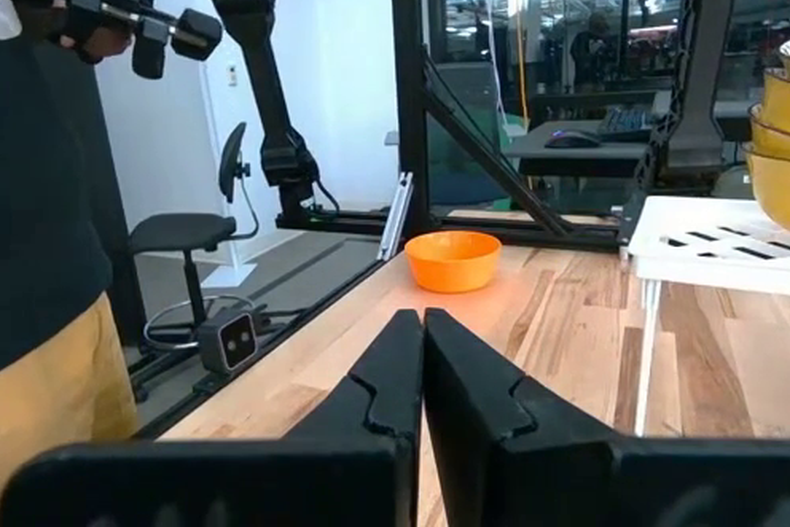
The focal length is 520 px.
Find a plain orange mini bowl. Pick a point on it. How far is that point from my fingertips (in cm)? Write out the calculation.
Where the fingertips would meet: pixel (427, 330), depth ≈ 10.9 cm
Plain orange mini bowl: pixel (449, 263), depth ≈ 60.9 cm
Ahead = object depth - fingertip depth = 60.9 - 10.9 = 50.0 cm
Right of the fingertips ≈ 7.5 cm
Down from the fingertips ≈ 0.7 cm
Distance = √(ahead² + right² + down²) = √(50.0² + 7.5² + 0.7²) = 50.6 cm
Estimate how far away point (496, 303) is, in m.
0.584
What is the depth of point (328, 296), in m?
0.641
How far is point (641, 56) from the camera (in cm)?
312.8
